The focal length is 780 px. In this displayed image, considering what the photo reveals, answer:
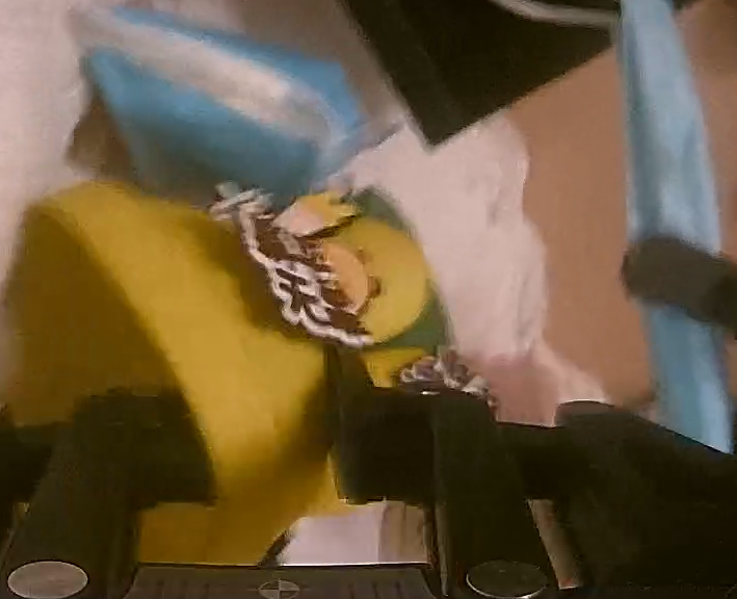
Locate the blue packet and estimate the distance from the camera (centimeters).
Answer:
[212,95], 16.5 centimeters

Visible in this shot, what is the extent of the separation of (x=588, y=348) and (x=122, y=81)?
1.686ft

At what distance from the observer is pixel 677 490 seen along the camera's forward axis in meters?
0.08

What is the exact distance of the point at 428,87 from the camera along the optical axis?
1.020 ft

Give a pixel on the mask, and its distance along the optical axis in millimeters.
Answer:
(669, 157), 245 millimeters

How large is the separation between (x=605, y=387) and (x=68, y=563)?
2.042 feet

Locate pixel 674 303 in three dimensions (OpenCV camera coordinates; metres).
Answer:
(0.102, 0.004, 0.245)

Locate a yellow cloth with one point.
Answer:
(160, 313)

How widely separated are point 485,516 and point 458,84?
260 mm

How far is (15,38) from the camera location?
14.8 cm

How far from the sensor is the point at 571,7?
0.29m

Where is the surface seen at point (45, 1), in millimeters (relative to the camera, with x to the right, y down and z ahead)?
(-75, -68, 159)

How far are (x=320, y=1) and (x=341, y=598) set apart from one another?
30.0 cm

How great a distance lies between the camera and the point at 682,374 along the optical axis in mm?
252

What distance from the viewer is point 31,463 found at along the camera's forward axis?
0.298 feet

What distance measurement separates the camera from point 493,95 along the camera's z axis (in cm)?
31.7

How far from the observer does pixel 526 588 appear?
67 millimetres
